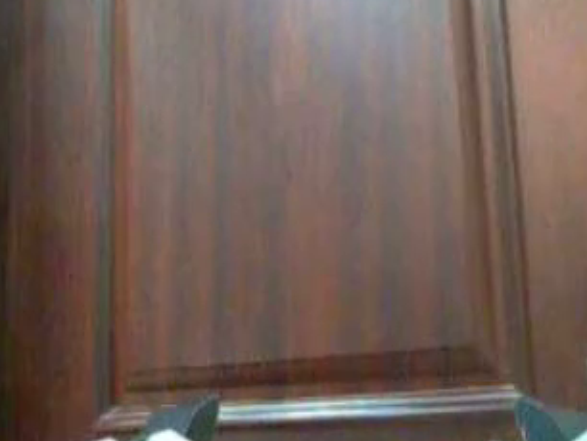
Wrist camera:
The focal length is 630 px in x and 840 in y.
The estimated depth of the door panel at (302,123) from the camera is 60.2 centimeters.
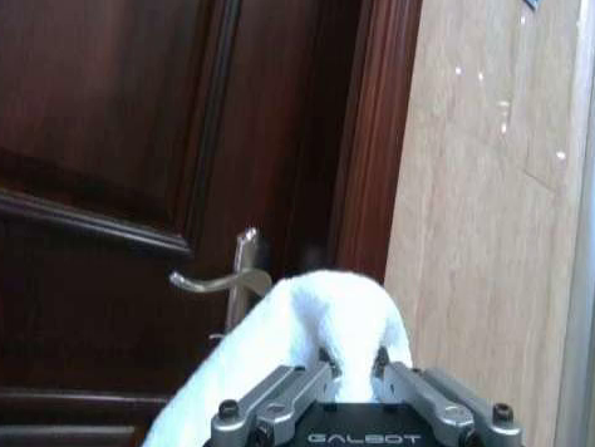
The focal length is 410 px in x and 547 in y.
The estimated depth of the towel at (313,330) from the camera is 19.1 centimeters.
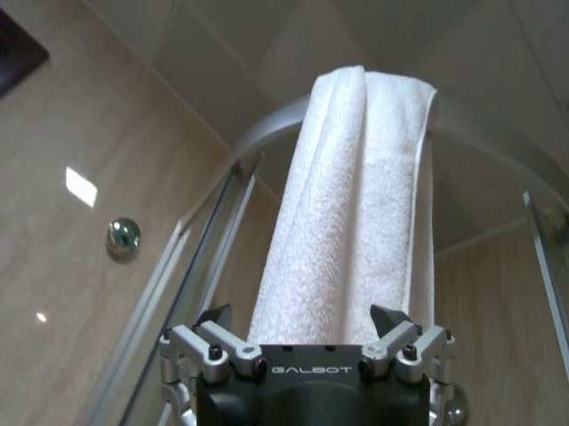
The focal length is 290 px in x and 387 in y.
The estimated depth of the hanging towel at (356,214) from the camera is 34.7 centimeters.
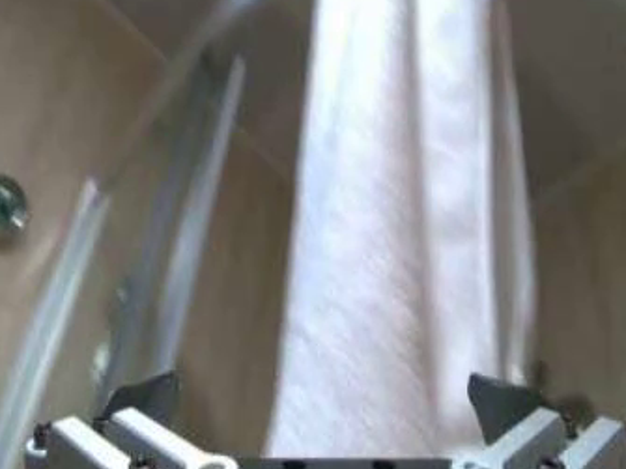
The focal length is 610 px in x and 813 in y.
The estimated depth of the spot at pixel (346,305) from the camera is 32.7 centimeters.
